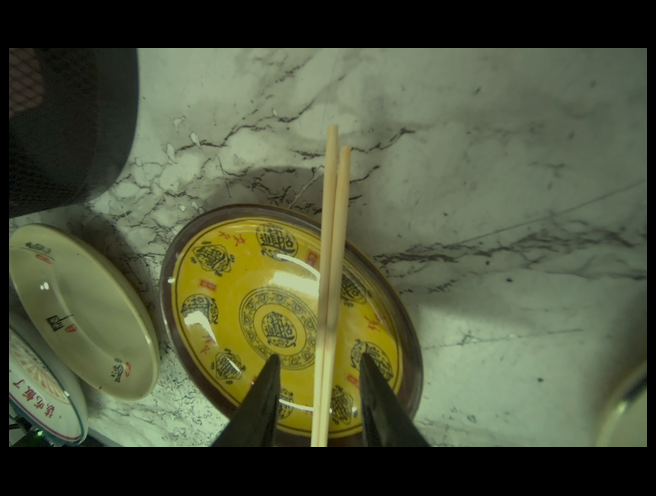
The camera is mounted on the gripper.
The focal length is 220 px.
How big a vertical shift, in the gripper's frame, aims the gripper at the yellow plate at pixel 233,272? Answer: up by 1.4 cm
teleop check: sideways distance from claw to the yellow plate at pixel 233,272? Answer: left by 5.2 cm
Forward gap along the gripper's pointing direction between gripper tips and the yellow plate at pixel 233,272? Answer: 4.7 cm
